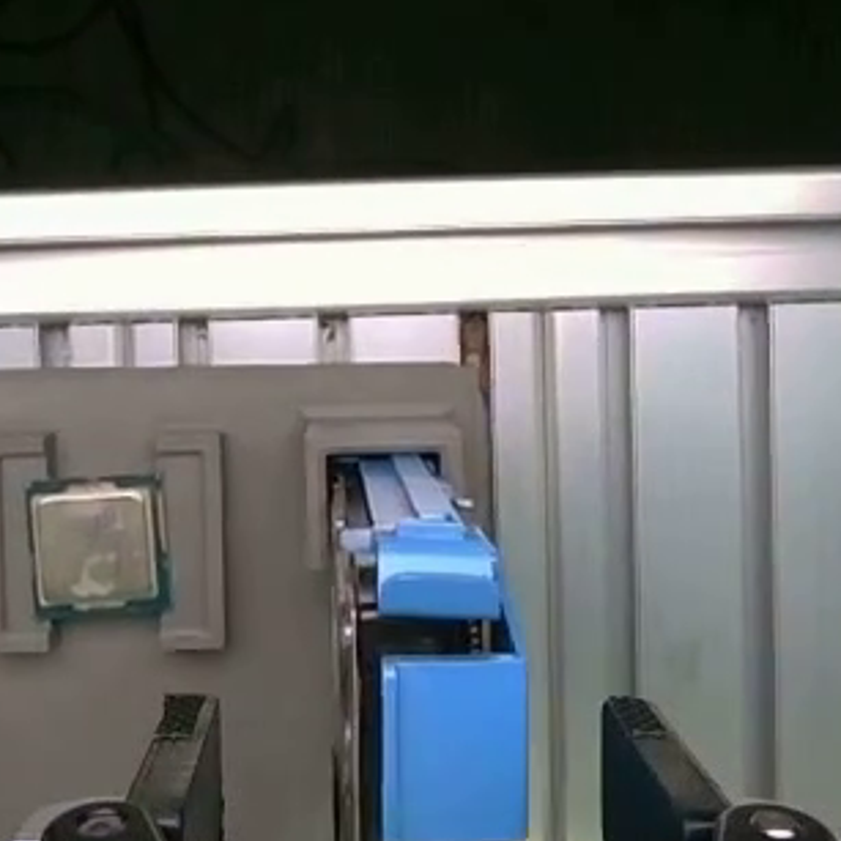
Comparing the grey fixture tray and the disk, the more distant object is the grey fixture tray.
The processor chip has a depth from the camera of 29 centimeters.
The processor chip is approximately 4 centimeters in width.
